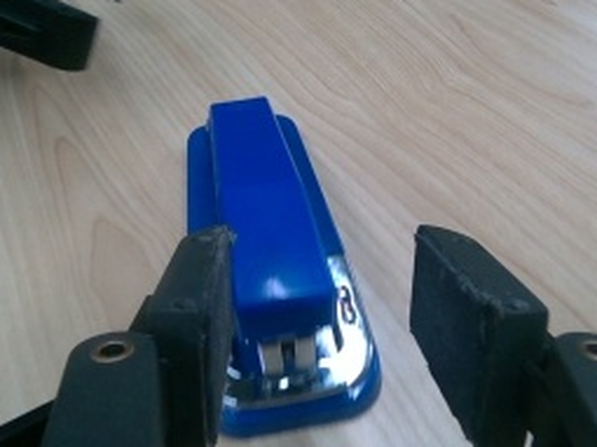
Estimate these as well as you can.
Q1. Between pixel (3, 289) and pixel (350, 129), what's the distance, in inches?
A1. Approximately 6.3 in.

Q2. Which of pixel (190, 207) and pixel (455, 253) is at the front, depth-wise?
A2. Should be pixel (455, 253).

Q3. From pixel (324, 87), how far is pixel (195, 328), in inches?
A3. It comes to 8.2 in.

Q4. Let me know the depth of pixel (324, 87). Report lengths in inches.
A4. 10.2 in from the camera.

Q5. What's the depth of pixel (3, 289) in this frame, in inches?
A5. I'd say 7.3 in.

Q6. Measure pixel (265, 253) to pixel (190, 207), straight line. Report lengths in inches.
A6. Best guess: 3.6 in.

